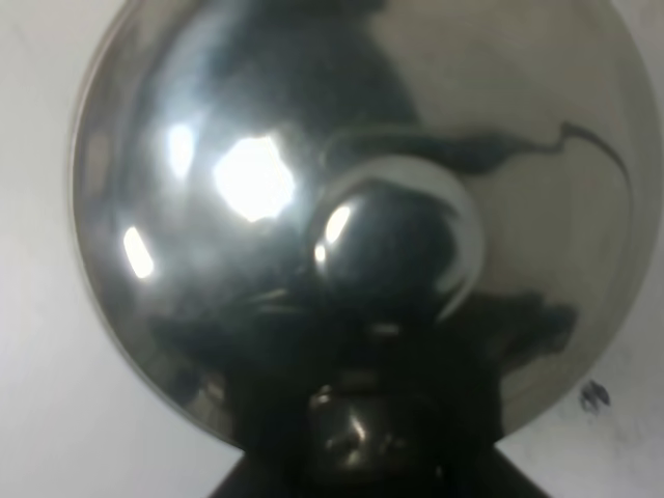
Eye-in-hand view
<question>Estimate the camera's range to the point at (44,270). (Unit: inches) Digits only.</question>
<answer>8.5</answer>
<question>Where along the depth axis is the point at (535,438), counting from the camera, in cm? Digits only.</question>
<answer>22.9</answer>
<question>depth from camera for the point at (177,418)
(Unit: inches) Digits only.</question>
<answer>8.7</answer>
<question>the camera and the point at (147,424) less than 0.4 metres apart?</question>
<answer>Yes</answer>
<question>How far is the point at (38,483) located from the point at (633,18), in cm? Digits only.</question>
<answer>25.9</answer>
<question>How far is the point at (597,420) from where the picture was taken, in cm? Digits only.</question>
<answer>22.9</answer>
